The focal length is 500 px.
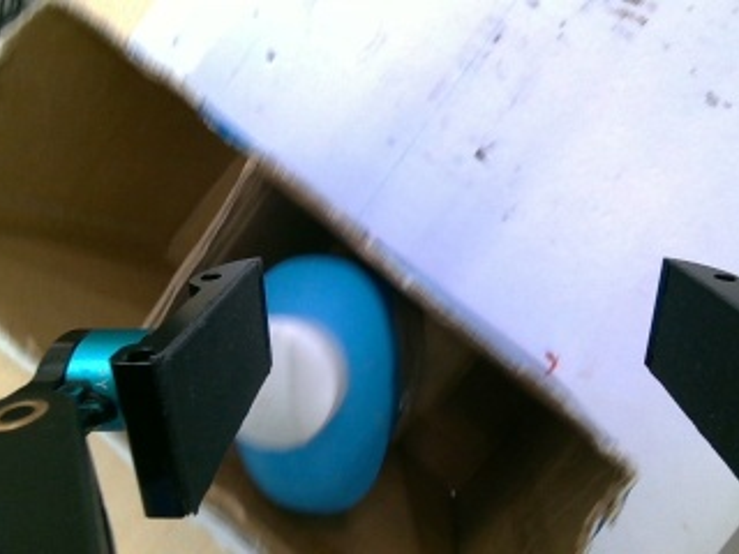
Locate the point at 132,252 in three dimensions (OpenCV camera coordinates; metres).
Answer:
(-0.139, -0.014, 0.309)

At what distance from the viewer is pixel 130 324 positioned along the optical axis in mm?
233

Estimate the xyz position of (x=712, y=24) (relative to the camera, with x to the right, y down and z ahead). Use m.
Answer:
(0.210, -0.155, 0.287)

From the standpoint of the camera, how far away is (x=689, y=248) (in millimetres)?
284

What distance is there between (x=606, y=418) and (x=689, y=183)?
0.497ft

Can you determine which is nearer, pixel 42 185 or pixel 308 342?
pixel 308 342

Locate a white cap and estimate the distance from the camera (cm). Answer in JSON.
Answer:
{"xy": [319, 386], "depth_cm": 13.5}

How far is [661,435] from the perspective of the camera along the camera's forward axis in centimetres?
28.3

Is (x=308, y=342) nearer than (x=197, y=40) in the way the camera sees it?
Yes

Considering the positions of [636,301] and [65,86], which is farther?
[636,301]

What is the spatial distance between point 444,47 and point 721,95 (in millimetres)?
173

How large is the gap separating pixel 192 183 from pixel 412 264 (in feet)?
0.478

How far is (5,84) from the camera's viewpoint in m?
0.193

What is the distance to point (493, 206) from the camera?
0.308 meters

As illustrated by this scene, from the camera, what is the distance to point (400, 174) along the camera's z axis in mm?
320

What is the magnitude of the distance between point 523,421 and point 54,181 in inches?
10.64

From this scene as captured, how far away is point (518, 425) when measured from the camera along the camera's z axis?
290 millimetres

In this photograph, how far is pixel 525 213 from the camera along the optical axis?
0.304 metres
